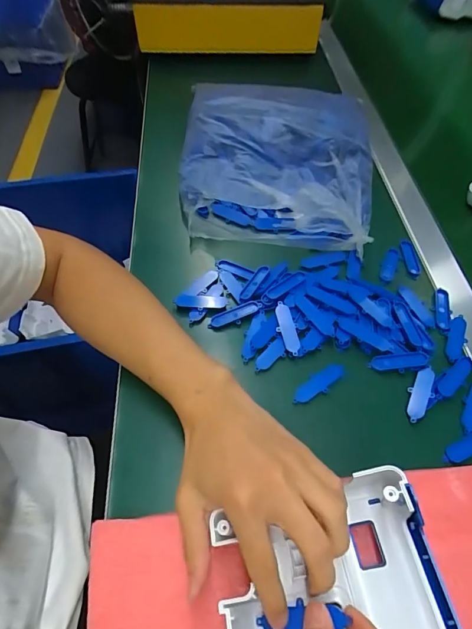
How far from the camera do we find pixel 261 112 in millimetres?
539

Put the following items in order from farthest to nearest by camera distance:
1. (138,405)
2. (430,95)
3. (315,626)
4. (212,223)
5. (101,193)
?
(430,95), (101,193), (212,223), (138,405), (315,626)

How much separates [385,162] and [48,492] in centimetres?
83.4

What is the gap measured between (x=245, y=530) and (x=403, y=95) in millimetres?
1132

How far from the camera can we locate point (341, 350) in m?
0.378

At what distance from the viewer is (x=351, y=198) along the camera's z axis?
1.536ft

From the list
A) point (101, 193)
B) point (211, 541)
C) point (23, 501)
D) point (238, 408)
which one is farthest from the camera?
point (101, 193)

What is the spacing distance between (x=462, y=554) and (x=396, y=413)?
4.32 inches

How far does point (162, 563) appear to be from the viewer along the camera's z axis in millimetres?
273

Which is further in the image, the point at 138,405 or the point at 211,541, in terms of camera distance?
the point at 138,405

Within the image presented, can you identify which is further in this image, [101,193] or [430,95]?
[430,95]

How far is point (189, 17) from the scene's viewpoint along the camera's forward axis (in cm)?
59.0

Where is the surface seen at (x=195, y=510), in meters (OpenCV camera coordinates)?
(-0.028, 0.134, 0.259)

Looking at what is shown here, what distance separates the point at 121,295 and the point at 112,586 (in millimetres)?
228

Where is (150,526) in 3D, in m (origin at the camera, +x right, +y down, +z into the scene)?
(-0.064, 0.160, 0.286)

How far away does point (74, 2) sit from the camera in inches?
42.70

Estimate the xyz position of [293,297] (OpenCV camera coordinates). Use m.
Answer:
(0.062, -0.019, 0.405)

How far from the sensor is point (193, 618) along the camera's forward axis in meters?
0.256

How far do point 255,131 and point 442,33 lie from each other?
0.687 m

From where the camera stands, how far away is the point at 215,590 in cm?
26.4

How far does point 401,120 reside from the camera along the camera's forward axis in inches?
43.09

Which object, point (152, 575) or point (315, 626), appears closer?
point (315, 626)

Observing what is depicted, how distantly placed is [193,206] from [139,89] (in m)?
0.784
